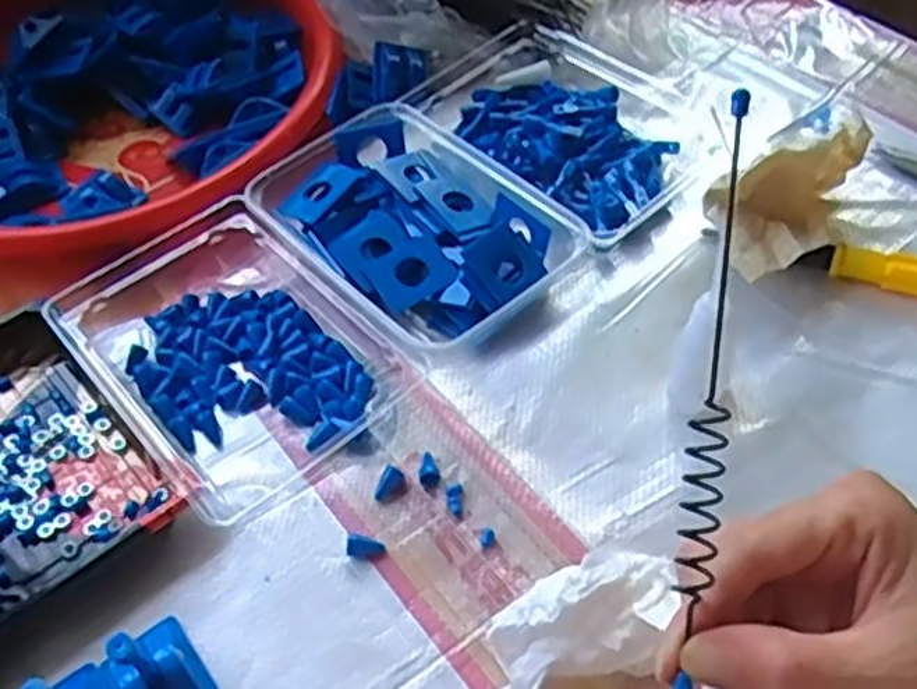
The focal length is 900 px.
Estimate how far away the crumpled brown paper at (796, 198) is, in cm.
45.4
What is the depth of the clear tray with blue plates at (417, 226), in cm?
48.0
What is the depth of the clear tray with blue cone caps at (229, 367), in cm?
45.0
